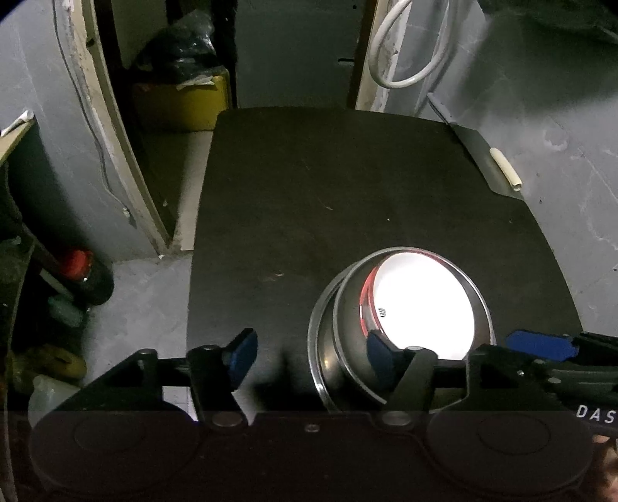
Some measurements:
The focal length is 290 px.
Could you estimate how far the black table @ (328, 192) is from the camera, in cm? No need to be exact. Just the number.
32

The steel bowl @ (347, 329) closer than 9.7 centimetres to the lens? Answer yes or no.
No.

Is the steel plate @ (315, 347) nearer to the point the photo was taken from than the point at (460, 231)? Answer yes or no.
Yes.

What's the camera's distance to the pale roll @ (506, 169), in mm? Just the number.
386

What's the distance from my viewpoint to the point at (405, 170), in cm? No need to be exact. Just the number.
36

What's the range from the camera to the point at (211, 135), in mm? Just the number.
1517

